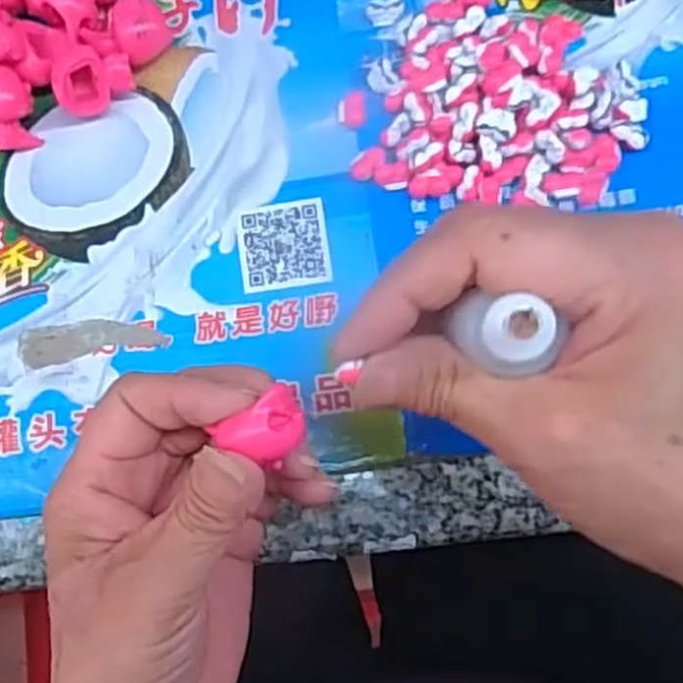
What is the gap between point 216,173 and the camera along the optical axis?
12.69 inches

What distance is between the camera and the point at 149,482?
0.239 meters

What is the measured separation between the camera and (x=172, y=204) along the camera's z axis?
318 millimetres

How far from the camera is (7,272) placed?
0.304 metres

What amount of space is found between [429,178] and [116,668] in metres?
0.212

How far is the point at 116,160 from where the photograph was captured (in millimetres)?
319

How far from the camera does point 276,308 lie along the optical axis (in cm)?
31.2

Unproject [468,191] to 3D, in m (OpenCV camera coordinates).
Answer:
(0.044, -0.056, 0.323)

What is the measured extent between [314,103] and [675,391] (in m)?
0.193

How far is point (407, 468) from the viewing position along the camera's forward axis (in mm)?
312

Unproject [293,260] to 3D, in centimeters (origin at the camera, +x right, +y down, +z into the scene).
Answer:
(-2.2, -3.1, 31.6)

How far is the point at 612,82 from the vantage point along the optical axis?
0.335 meters

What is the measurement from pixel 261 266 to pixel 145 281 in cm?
4.7

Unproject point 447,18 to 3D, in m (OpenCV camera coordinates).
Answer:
(0.036, -0.125, 0.337)

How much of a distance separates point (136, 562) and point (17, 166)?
18.6 centimetres

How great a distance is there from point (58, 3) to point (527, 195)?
19.7cm

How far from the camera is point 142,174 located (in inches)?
12.54
